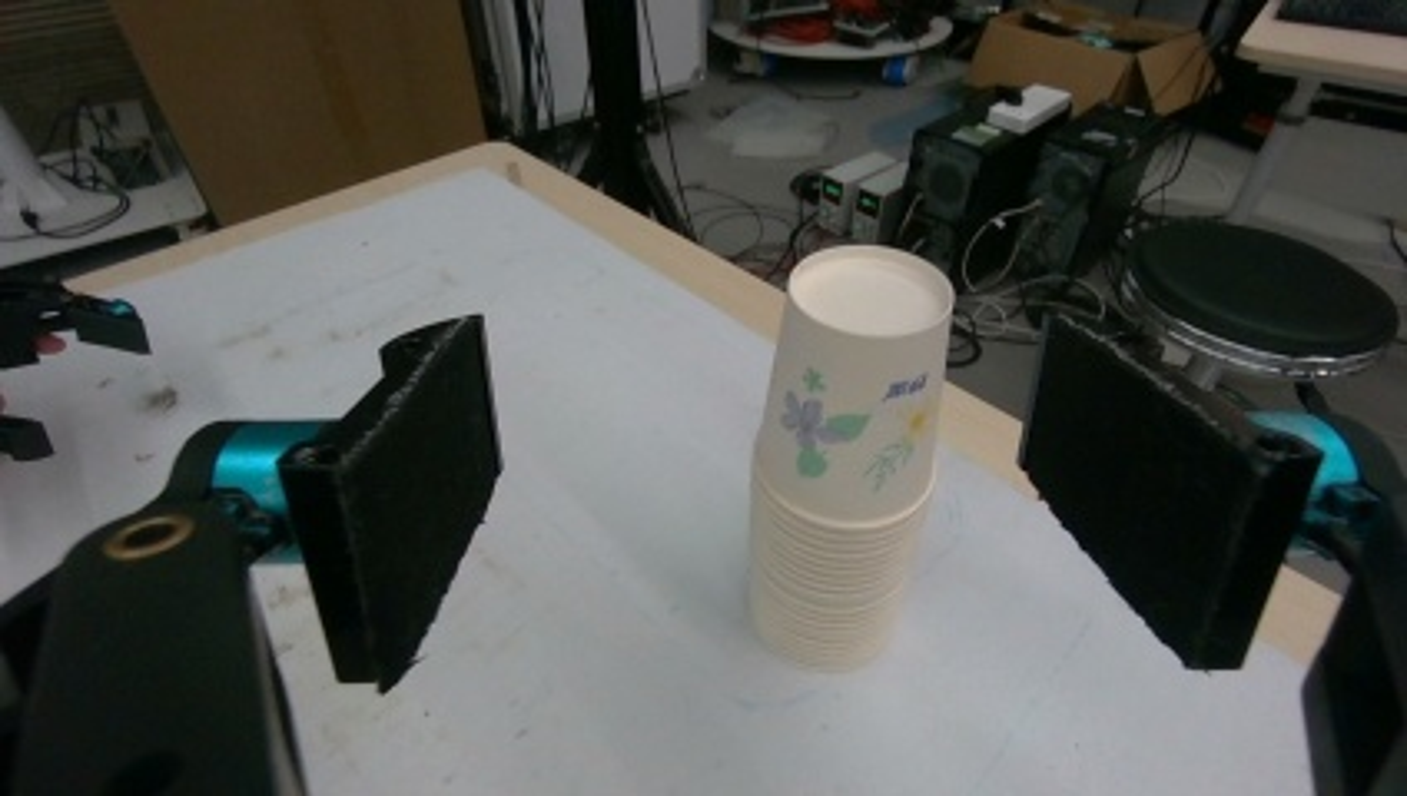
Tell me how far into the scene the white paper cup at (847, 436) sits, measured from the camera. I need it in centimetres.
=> 23.6 cm
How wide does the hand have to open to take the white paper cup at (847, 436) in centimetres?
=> 5.4 cm
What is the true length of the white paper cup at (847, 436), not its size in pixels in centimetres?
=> 9.6 cm
